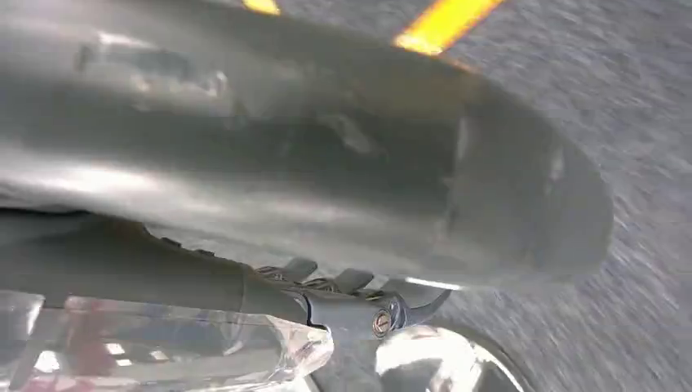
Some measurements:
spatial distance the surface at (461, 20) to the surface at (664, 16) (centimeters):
27.5
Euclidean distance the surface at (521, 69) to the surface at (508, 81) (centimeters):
2.5
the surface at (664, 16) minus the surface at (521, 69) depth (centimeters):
-10.8
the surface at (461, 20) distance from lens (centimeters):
61.5
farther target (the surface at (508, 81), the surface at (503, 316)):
surface at (503, 316)
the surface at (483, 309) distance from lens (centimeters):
71.1
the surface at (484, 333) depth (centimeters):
71.7
